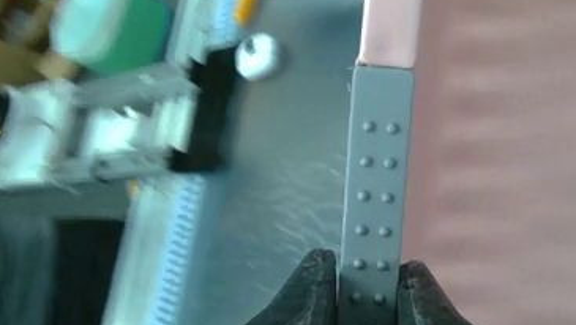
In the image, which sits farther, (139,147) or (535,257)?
(139,147)

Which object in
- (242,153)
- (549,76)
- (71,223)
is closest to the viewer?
(549,76)

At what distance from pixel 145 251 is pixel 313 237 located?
25.1 cm

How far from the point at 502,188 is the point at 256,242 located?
0.518 m

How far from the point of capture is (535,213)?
0.220 metres

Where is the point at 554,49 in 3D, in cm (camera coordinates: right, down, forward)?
(8.4, -3.6, 20.7)

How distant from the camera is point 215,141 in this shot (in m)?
0.807

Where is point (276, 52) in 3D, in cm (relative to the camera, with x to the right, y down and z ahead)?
(-1.0, -12.3, 78.5)

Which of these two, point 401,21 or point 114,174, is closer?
point 401,21

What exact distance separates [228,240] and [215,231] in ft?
0.090

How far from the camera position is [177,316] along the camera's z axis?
2.527 feet

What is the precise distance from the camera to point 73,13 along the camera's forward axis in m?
1.516

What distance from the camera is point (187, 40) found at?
89.5cm

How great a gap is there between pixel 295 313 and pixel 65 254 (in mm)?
951

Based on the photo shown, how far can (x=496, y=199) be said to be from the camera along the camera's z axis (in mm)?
220

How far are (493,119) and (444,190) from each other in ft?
0.092

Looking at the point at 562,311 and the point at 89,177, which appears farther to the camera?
the point at 89,177

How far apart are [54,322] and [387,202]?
3.034 feet

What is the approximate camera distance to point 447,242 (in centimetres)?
22.0

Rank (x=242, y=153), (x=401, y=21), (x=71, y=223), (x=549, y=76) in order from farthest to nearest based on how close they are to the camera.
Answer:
(x=71, y=223) → (x=242, y=153) → (x=549, y=76) → (x=401, y=21)

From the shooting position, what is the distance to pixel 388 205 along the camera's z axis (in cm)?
12.6

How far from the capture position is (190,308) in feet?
2.494

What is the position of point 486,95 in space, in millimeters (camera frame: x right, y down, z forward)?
(64, -22, 213)
